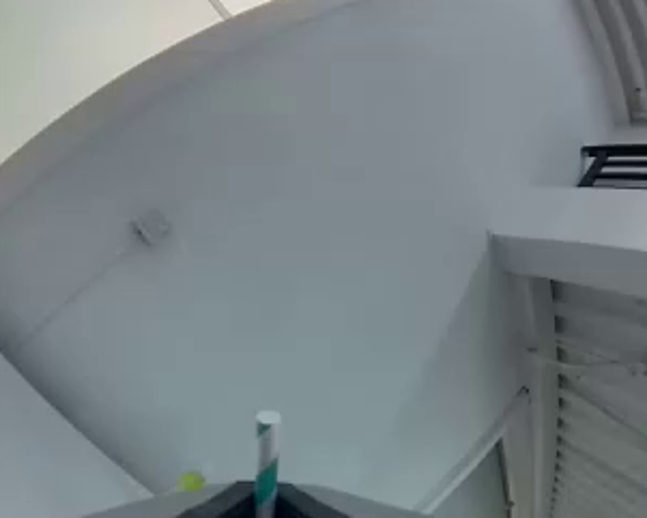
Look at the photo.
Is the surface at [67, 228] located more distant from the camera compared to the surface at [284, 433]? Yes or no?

No.

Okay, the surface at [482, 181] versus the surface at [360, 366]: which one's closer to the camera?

The surface at [360, 366].

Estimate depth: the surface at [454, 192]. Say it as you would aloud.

One hundred thirty-five centimetres.

